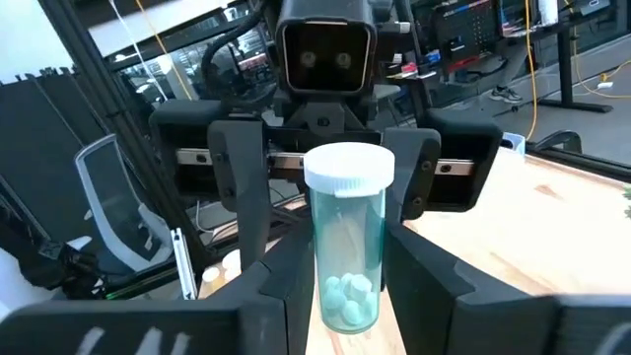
**How far off is the surface at x=505, y=20 from whoever took this picture, in m? Digits only.**
2.385

**Is the surface at x=490, y=149 more in the foreground than the surface at x=18, y=127? (yes/no)**
Yes.

**Looking at this photo, what's the depth of the surface at x=155, y=174, in m? Digits only.**
0.594

**Is the surface at x=442, y=130 in front of the surface at x=497, y=36, as seen from the camera? (yes/no)**
Yes.

